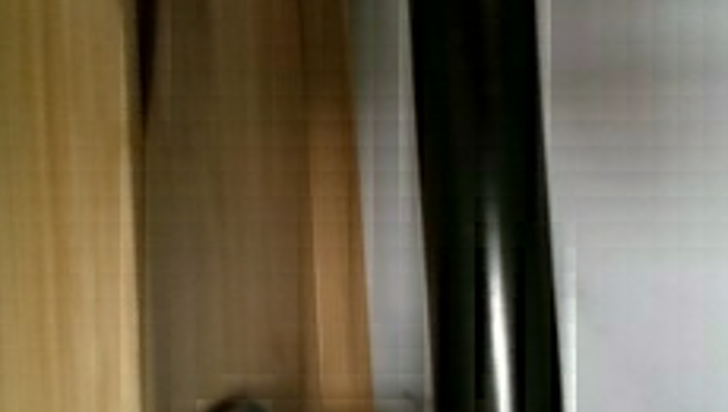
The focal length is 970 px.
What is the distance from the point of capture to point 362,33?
24.9 centimetres

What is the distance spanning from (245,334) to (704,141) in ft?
0.401

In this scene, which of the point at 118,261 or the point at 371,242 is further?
the point at 371,242

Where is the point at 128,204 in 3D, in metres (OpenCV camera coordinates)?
(-0.029, 0.000, 0.124)

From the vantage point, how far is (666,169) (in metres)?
0.233

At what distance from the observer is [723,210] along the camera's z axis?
229 mm

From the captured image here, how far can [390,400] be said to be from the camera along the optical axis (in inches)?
9.59

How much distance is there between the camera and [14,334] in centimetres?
12.7

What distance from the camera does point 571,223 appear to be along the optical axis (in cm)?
23.9

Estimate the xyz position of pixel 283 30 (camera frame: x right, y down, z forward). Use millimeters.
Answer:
(-18, -38, 214)

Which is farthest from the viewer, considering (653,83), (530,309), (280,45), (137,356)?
(653,83)

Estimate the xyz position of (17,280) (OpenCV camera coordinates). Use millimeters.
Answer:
(-44, 9, 127)

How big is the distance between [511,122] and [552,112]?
0.293ft

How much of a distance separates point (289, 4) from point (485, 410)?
10.8 cm

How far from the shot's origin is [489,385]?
0.501 ft

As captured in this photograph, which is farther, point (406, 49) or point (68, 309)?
point (406, 49)

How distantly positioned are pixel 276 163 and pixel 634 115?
91 millimetres

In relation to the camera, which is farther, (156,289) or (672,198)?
(672,198)

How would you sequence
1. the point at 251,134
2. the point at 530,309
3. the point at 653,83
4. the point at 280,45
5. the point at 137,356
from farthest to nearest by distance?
the point at 653,83, the point at 280,45, the point at 251,134, the point at 530,309, the point at 137,356

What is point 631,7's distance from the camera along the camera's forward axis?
0.774 ft

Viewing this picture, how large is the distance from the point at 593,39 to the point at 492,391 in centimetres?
11.7

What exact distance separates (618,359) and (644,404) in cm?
1.2

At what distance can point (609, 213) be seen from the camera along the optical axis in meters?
0.236
